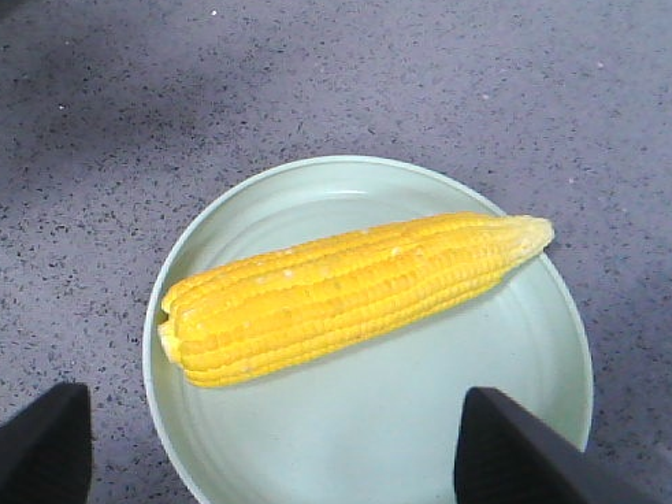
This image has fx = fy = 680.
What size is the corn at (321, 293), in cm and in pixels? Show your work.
True span ≈ 17.9 cm
Opposite edges: (163, 345), (548, 221)
Span in the image = √((548 − 163)² + (345 − 221)²) = 404 px
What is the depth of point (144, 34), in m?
0.394
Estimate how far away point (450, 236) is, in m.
0.292
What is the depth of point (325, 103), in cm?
38.2
